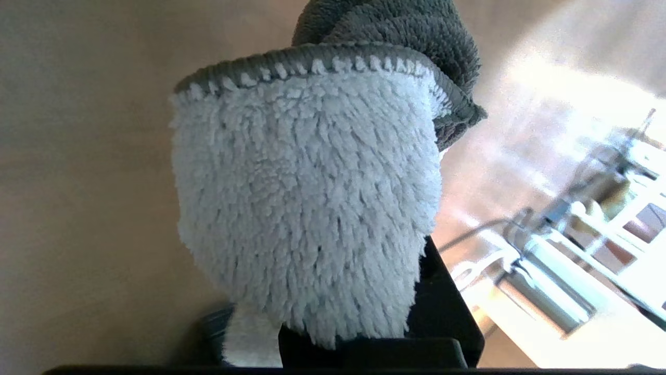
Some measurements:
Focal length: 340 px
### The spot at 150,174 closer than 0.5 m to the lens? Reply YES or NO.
YES

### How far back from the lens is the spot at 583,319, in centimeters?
Approximately 122.9 cm.

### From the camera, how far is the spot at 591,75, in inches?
Somewhere near 25.2 in.

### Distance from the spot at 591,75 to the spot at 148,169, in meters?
They're about 0.769 m apart.

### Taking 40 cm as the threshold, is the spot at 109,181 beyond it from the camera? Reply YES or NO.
NO

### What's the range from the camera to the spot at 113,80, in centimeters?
Its depth is about 20.6 cm.

